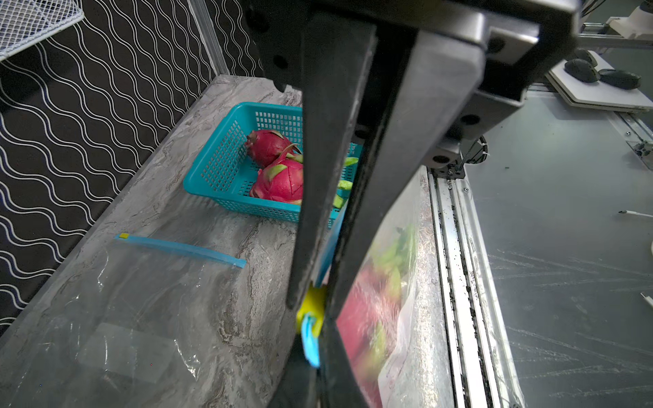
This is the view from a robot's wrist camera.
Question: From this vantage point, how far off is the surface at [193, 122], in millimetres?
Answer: 681 millimetres.

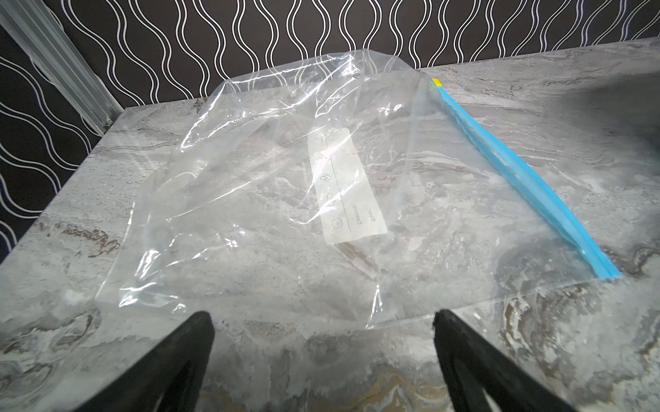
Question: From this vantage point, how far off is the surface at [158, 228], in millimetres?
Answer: 205 millimetres.

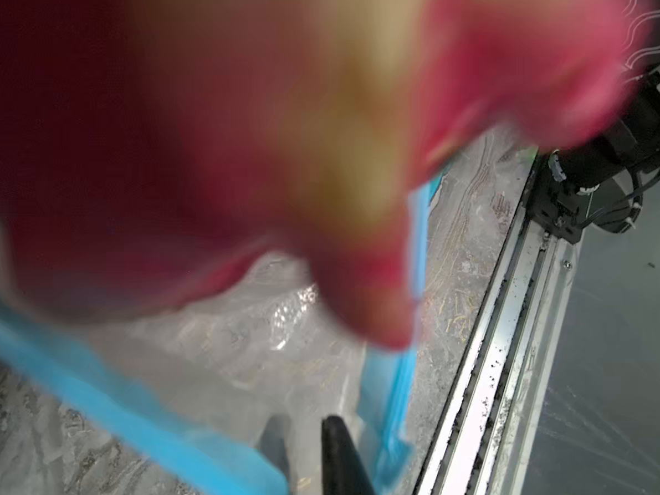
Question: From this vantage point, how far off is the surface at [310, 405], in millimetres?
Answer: 339 millimetres.

